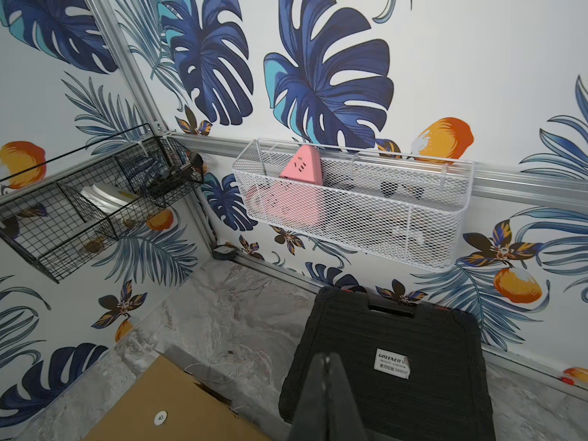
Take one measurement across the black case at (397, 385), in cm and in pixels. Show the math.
True span: about 26.2 cm
Edges: (387, 435), (415, 306)
Apparent span = sqrt((415 - 387)^2 + (435 - 306)^2) = 132 px
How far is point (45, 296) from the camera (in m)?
0.581
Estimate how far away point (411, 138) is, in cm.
42.0
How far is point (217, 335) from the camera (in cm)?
67.3
